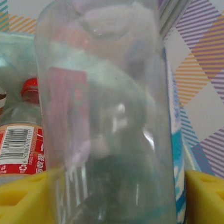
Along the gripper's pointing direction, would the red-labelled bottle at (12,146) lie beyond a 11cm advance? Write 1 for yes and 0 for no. 0
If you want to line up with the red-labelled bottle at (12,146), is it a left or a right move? left
